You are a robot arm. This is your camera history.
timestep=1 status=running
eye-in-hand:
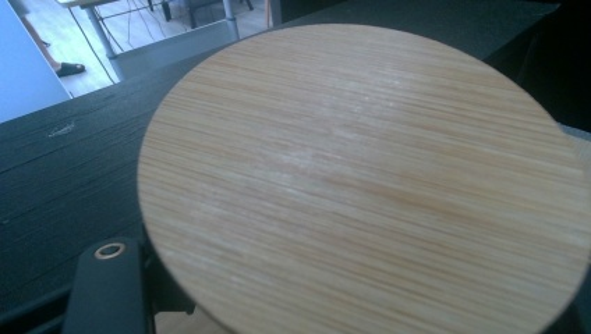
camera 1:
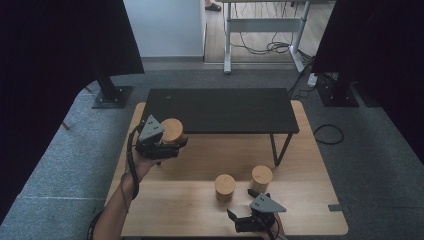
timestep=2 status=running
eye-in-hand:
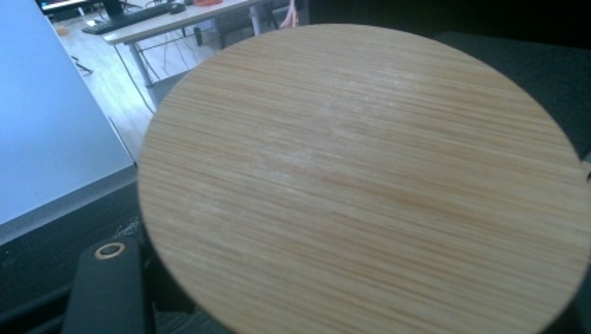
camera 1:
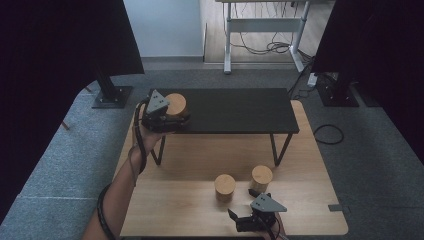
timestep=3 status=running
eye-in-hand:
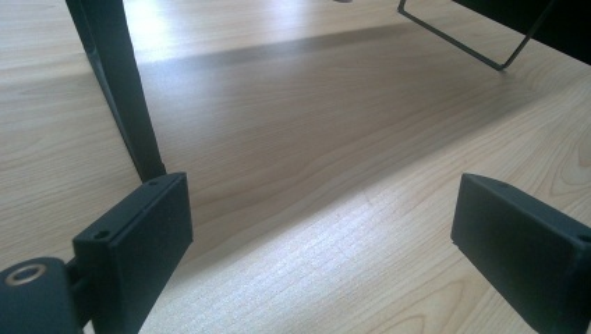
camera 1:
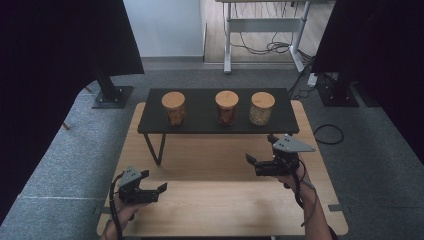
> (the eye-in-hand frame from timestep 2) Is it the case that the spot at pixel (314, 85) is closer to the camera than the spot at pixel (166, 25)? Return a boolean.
true
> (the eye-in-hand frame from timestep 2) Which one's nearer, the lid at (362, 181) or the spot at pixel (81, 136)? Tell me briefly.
The lid at (362, 181) is nearer the lens.
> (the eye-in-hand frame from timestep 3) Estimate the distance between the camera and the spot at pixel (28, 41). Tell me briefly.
About 10.8 inches from the camera.
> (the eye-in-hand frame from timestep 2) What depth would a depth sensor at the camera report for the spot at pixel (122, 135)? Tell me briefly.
About 75.8 inches from the camera.
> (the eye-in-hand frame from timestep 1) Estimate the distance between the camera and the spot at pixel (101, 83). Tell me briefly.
It's about 82.3 inches away.
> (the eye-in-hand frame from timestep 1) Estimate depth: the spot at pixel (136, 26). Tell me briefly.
109.4 inches from the camera.
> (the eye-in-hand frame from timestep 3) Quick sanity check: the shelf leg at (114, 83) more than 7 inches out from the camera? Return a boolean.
false
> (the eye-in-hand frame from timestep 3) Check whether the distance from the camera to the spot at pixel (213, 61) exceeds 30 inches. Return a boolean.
false
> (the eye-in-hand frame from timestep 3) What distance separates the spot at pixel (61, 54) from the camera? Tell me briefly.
The camera is 10.5 inches from the spot at pixel (61, 54).
